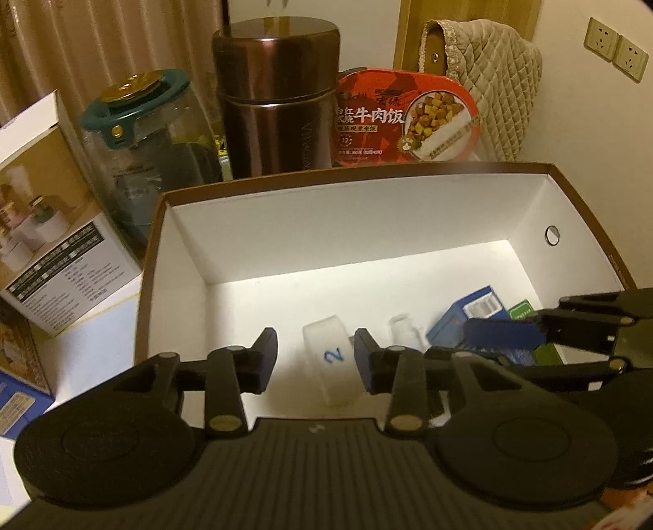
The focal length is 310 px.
The camera sees the green packet seen at (522, 309) at a depth of 0.210 meters.
Of the white cardboard box seen at (366, 212) and the red instant-rice bowl seen at (403, 117), the one sitting further away is the red instant-rice bowl.
A straight line from the red instant-rice bowl seen at (403, 117) to the teal lid seen at (99, 116) would be 0.315 meters long.
The white cardboard box seen at (366, 212) and the brown metal canister seen at (275, 100) sit about 0.114 meters from each other.
The distance of the green packet seen at (522, 309) from the white plug adapter seen at (335, 362) is about 0.154 meters.
Straight-line distance, the point at (173, 146) to the point at (194, 226): 0.074 meters.
The point at (69, 276) and the point at (178, 39) are 1.037 meters apart.
Going straight from the point at (225, 307) to the point at (264, 192) covers 0.118 meters.
